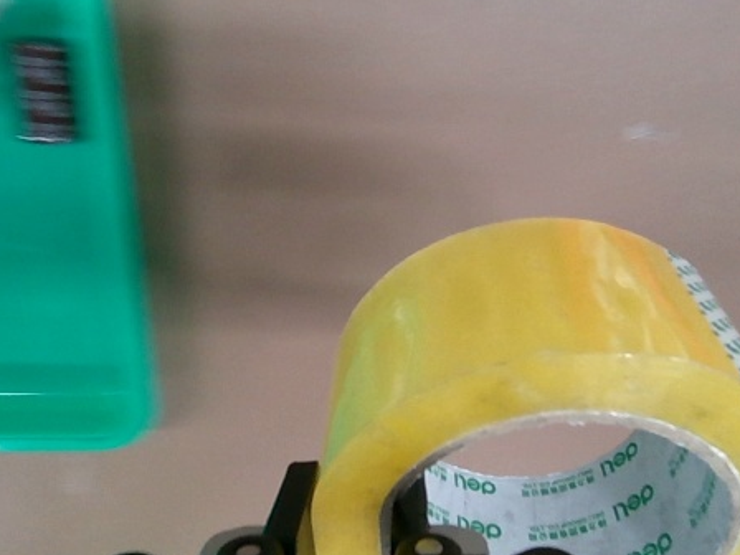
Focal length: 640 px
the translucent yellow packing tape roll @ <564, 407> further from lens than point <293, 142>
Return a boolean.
false
